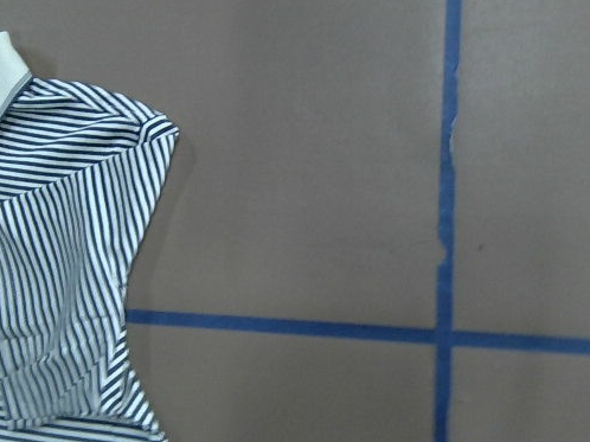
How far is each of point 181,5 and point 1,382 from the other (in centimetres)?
30.0

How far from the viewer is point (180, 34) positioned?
411mm

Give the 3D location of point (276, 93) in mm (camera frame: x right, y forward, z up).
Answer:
(-13, 387, 89)

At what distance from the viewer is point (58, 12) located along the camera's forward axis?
1.434 feet

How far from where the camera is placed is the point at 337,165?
0.37 meters

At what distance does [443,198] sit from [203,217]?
0.531ft

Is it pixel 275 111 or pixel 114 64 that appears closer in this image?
pixel 275 111

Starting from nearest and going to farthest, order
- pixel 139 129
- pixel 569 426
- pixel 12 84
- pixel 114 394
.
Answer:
pixel 569 426
pixel 114 394
pixel 139 129
pixel 12 84

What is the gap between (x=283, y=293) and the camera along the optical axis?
0.36m

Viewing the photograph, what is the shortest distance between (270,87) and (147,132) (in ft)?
0.30

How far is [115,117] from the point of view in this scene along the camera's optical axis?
0.40m

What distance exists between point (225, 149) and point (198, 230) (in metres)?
0.06

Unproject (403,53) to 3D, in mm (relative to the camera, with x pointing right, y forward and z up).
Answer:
(73, 374, 113)

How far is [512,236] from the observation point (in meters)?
0.34

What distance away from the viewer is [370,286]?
0.35 metres

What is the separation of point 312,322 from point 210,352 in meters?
0.07

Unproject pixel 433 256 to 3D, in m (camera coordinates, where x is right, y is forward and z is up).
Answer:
(0.087, 0.345, -0.023)

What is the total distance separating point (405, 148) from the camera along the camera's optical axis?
0.36 meters

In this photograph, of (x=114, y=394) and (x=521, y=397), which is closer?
(x=521, y=397)

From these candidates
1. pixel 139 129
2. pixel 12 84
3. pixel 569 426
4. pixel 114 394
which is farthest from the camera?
pixel 12 84

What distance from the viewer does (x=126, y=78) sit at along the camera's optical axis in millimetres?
414

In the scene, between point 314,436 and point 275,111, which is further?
point 275,111

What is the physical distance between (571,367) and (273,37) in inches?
11.46
